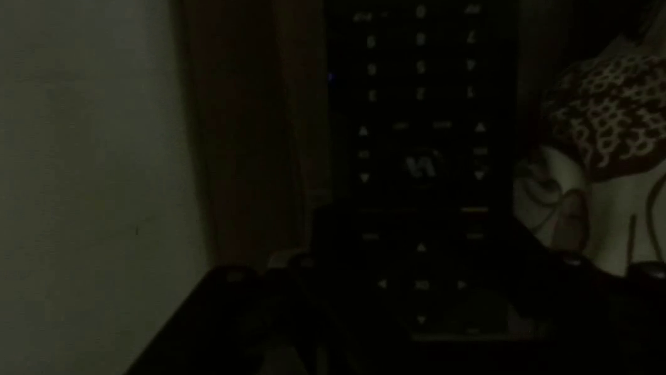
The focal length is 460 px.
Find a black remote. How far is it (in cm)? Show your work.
Position in the image: (423, 2)
Edges: (332, 143), (513, 143)
Span in the image = 513 - 332 = 181 px
Actual span ≈ 5.4 cm
Depth = focal length * actual span / span in the image = 460 * 5.4 / 181 = 13.7 cm
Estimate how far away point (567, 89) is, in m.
0.311
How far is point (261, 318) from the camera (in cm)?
10.7
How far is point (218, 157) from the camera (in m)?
0.307
